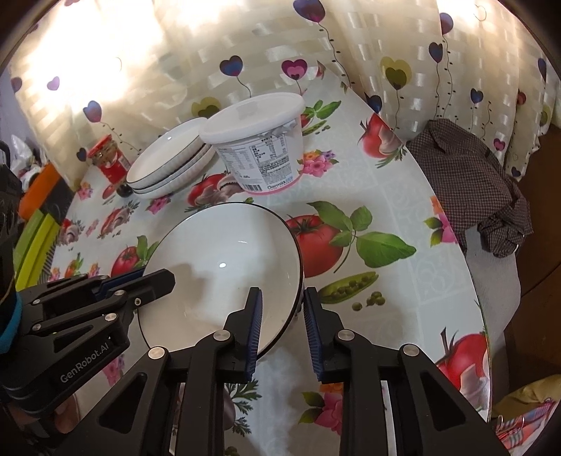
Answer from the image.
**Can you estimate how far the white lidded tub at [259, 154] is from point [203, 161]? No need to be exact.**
The direct distance between point [203, 161] and the white lidded tub at [259, 154] works out to 0.14 m.

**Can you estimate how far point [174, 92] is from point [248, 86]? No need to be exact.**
The direct distance between point [248, 86] and point [174, 92] works out to 0.16 m.

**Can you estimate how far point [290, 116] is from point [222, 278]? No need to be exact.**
The direct distance between point [222, 278] and point [290, 116] works out to 0.15 m.

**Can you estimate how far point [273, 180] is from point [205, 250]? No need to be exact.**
The direct distance between point [205, 250] and point [273, 180] works out to 0.11 m.

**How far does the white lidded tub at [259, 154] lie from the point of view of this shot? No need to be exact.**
The white lidded tub at [259, 154] is at a depth of 0.20 m.

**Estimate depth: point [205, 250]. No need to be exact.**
Point [205, 250] has a depth from the camera of 0.17 m.

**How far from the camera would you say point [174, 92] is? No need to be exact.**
In camera coordinates, point [174, 92] has a depth of 0.35 m.

